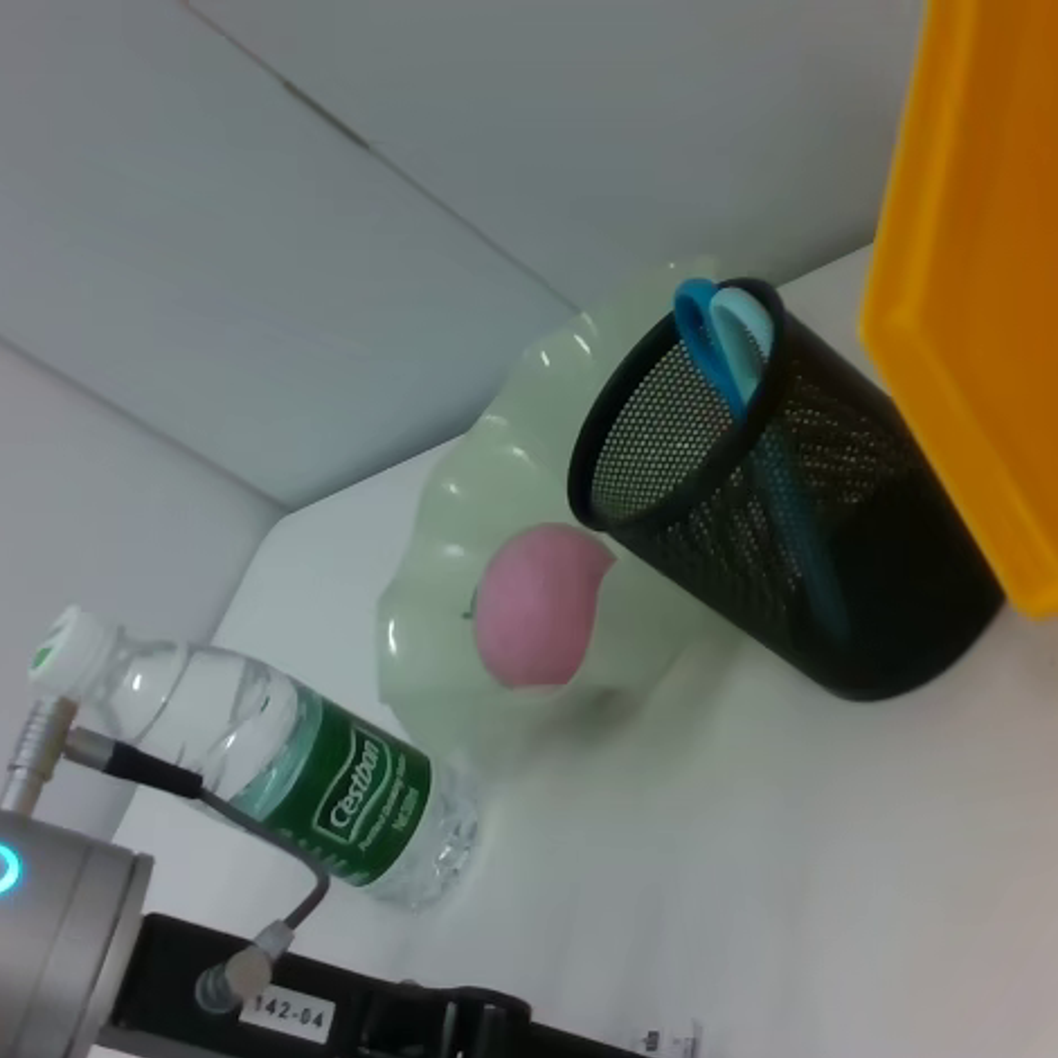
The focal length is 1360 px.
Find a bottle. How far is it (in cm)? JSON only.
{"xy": [386, 816], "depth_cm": 51.5}
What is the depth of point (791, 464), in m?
0.352
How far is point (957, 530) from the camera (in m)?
0.379
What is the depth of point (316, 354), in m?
0.796
